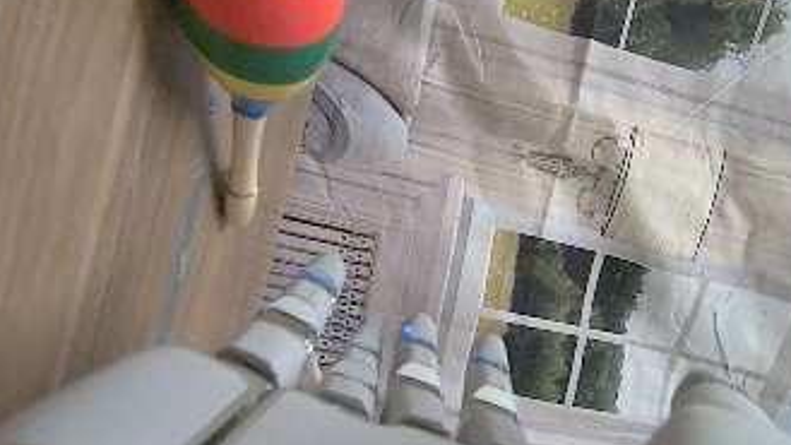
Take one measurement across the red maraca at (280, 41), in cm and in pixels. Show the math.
Actual size ≈ 4.5 cm
Edges: (202, 57), (336, 30)
Size in the image = √((336 - 202)² + (57 - 30)²) = 137 px
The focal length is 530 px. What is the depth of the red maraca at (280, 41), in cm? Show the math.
Distance = focal length × actual size / size in the image = 530 × 4.5 / 137 = 17.4 cm
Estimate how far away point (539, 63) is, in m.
0.53
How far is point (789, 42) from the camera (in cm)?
52.8
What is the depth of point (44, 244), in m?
0.15
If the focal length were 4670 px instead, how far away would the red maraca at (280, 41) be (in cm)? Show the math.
Distance = focal length × actual size / size in the image = 4670 × 4.5 / 137 = 153.4 cm
